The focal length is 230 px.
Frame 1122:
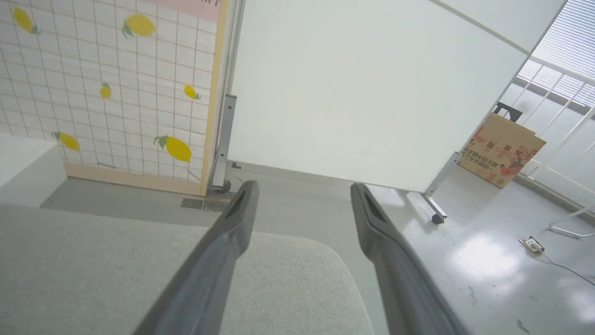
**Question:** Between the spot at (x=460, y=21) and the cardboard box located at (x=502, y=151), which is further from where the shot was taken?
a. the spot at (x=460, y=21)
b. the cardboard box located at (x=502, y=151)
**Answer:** b

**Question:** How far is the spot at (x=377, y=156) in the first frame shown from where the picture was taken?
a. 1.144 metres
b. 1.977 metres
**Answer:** a

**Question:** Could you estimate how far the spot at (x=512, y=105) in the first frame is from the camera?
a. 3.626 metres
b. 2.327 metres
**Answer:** b

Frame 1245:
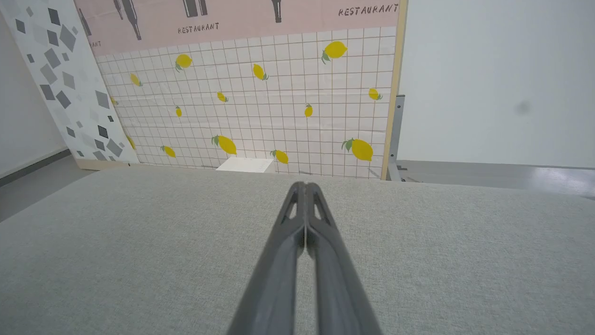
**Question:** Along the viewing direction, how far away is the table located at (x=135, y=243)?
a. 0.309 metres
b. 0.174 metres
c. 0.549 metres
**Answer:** a

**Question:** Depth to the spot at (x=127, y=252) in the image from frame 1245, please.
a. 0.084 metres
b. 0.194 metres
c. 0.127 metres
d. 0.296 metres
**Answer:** d

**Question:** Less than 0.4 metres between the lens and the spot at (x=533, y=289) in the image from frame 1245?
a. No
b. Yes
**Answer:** b

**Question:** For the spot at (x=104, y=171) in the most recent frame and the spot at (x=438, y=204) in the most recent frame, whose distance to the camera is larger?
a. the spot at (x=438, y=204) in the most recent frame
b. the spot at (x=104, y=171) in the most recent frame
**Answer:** b

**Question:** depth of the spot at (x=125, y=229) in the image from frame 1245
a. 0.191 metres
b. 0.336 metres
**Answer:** b

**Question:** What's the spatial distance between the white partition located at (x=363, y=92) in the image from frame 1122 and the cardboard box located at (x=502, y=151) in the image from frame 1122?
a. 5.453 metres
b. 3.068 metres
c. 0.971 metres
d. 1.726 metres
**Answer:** d

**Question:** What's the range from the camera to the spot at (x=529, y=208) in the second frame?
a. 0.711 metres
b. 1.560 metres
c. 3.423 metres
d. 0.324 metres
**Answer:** d

